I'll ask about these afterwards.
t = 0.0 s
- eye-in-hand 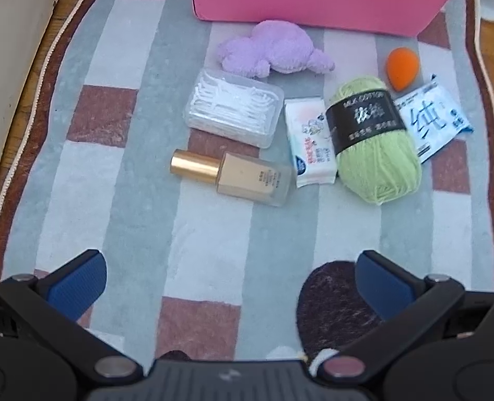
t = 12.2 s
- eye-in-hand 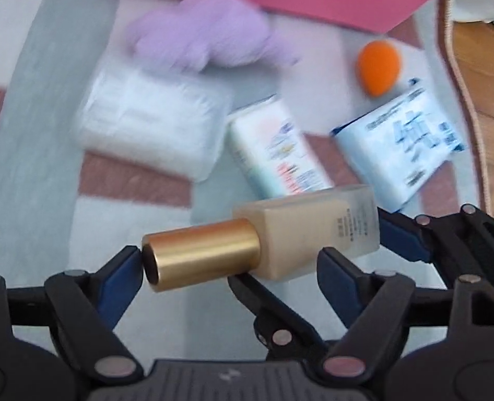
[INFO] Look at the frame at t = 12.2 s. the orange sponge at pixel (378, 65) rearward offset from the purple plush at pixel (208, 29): 6.2 cm
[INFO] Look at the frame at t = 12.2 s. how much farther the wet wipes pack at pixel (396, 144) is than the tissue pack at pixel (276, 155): 4.6 cm
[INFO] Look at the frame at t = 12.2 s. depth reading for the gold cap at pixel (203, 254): 14.0 cm
